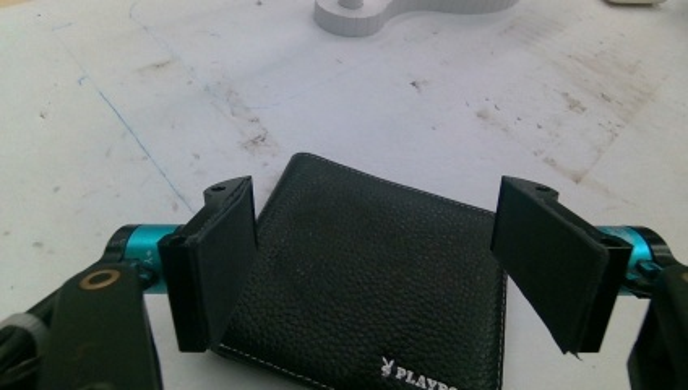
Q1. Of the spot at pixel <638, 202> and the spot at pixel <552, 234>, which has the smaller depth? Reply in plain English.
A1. In this photo, of the spot at pixel <638, 202> and the spot at pixel <552, 234>, the one closer to the camera is the spot at pixel <552, 234>.

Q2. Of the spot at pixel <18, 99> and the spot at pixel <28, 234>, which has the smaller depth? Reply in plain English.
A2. In this photo, of the spot at pixel <18, 99> and the spot at pixel <28, 234>, the one closer to the camera is the spot at pixel <28, 234>.

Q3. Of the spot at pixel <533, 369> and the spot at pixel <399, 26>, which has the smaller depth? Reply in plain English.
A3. In this photo, of the spot at pixel <533, 369> and the spot at pixel <399, 26>, the one closer to the camera is the spot at pixel <533, 369>.

